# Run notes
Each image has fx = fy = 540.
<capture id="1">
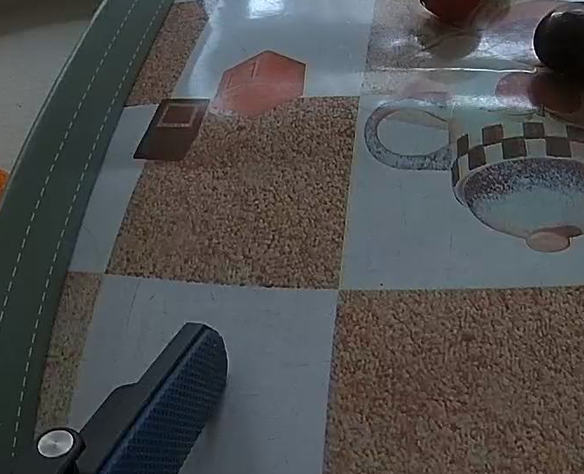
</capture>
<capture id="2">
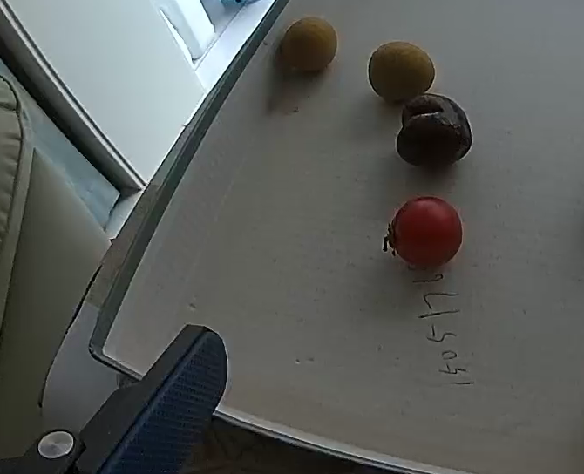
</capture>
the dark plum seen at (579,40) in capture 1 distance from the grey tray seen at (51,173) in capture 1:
155 mm
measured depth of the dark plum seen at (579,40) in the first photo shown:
132 mm
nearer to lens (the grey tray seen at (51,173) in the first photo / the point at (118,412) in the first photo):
the point at (118,412) in the first photo
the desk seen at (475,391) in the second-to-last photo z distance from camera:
107 mm
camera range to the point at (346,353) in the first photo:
119 mm
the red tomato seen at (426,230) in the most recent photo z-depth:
164 mm
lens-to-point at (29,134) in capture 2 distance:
516 mm
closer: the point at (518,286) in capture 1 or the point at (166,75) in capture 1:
the point at (518,286) in capture 1
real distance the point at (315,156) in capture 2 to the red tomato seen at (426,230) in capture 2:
70 mm
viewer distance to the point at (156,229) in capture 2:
190 mm
